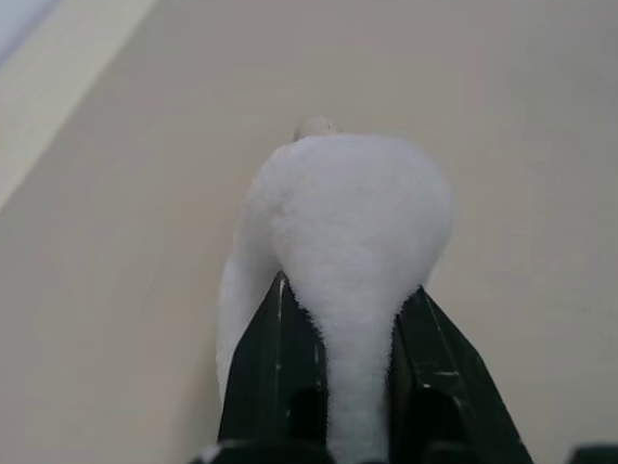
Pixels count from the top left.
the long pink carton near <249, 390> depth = long pink carton not found
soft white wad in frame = true
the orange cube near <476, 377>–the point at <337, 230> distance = not in the image
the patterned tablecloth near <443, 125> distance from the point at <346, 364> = no patterned tablecloth in this image
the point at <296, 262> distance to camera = 7.1 cm
